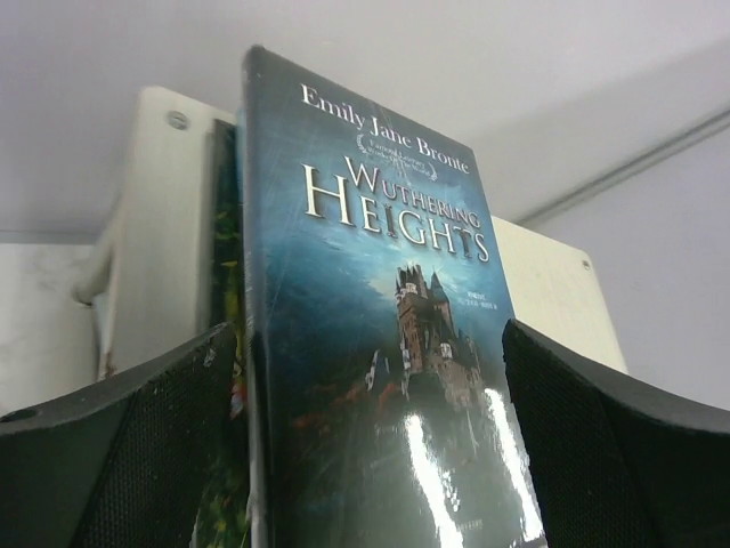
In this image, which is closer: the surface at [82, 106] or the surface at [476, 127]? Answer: the surface at [82, 106]
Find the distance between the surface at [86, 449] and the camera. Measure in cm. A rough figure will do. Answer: 8 cm
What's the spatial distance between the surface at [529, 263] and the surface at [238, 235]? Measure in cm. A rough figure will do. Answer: 31 cm
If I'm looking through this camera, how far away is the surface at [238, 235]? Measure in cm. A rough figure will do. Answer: 22 cm
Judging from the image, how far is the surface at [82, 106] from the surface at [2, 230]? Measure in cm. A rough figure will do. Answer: 21 cm
